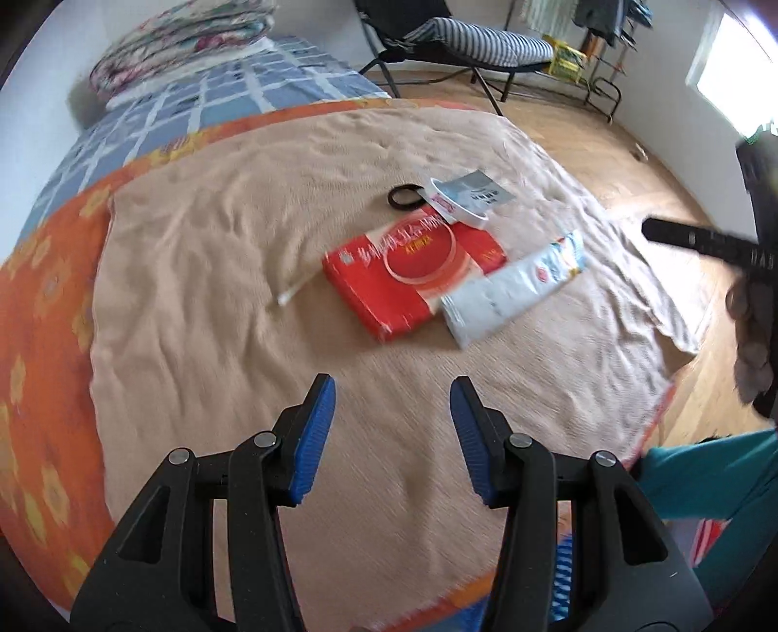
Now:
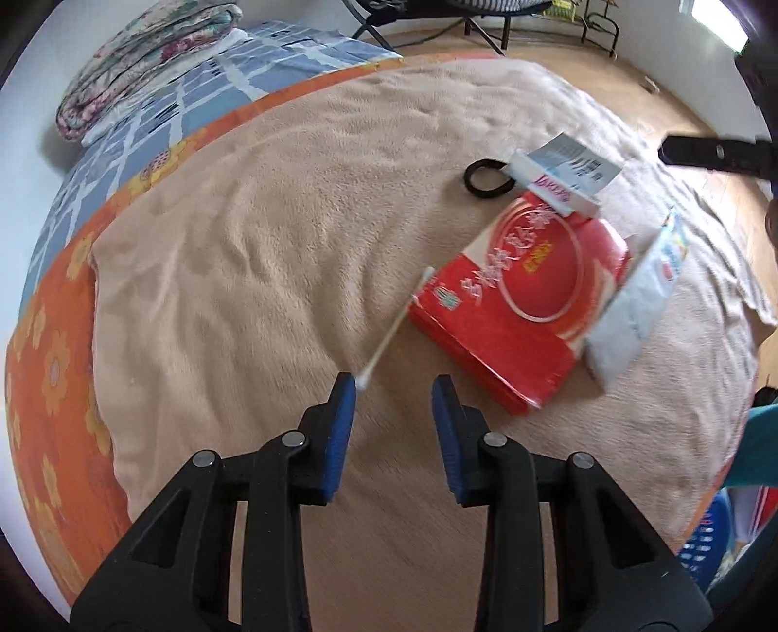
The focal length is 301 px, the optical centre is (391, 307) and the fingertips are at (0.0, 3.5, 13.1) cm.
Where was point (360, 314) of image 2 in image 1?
[293, 263]
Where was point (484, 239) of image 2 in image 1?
[383, 229]
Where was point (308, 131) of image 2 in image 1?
[294, 146]
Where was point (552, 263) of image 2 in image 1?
[427, 250]
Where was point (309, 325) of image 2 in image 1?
[260, 265]
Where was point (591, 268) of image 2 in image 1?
[461, 259]
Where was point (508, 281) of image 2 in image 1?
[390, 255]
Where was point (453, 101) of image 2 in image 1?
[408, 141]
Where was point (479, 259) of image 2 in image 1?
[375, 240]
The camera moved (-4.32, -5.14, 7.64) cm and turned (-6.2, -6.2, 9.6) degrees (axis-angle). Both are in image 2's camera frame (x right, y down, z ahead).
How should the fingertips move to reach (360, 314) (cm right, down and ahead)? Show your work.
Match in image 1: (293, 263)
Lens distortion: small
Without the rotation = (293, 263) rotated by (6.2, 6.2, -9.6) degrees = (318, 245)
Parallax in y = 245 - 314 = -69 px
Pixels from centre = 245 - 307 = -62 px
Depth = (focal length * move down - pixels from centre * move ahead) / parallax = (301 * (-5.14) - (-62) * 7.64) / (-69) = (-1547.14 - (-473.68)) / (-69) = -1073.46 / (-69) = 15.6 cm
Right of the camera = (x - centre x) * depth / focal length = (360 - 391) * 15.6 / 301 = -1.6 cm
Down from the camera = (y - centre y) * depth / focal length = (314 - 307) * 15.6 / 301 = 0.4 cm
From the fingertips = (right, down, depth) - fingertips = (-1.6, 0.4, 15.6) - (0.0, 3.5, 13.1) = (-1.6, -3.1, 2.5) cm
Between the fingers? no
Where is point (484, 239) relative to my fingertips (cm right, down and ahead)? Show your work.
Match in image 1: (383, 229)
Lens distortion: too large to triangulate
Depth ≈ 15.1 cm
Right of the camera ≈ 4.9 cm
Down from the camera ≈ -3.6 cm
From the fingertips = (right, down, depth) - fingertips = (4.9, -3.6, 15.1) - (0.0, 3.5, 13.1) = (4.9, -7.1, 2.0) cm
Between the fingers? no
